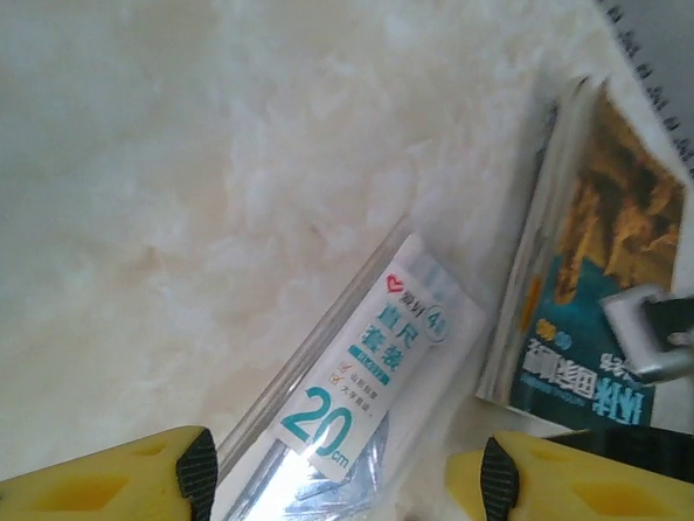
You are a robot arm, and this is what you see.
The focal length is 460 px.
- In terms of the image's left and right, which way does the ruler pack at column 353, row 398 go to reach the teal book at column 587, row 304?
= right
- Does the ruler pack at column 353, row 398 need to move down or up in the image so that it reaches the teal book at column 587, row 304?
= up
